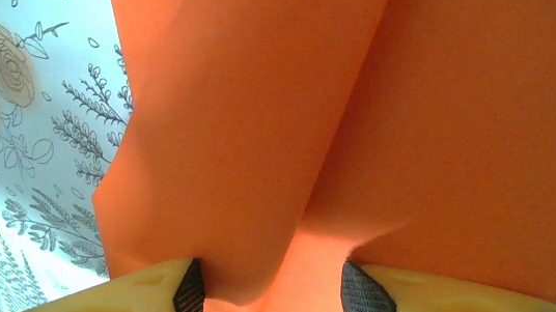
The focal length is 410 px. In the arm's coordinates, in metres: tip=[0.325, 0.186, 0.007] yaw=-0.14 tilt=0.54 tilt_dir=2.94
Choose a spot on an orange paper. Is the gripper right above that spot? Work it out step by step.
Orange paper: at (460, 157)
Where the gripper would land: (285, 274)
Error right in the image ≈ 0.032 m
Error up in the image ≈ 0.037 m
Image right, in the arm's axes = (cos(yaw), sin(yaw)) = (cos(-0.14), sin(-0.14)) = (0.990, -0.140)
Image up, in the arm's axes = (-sin(yaw), cos(yaw)) = (0.140, 0.990)
Move = error right × image right + error up × image up = 0.032 × (0.990, -0.140) + 0.037 × (0.140, 0.990) = (0.037, 0.032) m
Goal = tip + move = (0.325, 0.186) + (0.037, 0.032) = (0.362, 0.218) m
Length of the move = √(0.037² + 0.032²) = 0.049 m
Lined up (within 0.02 m)? 0.049 ≥ 0.02, so no
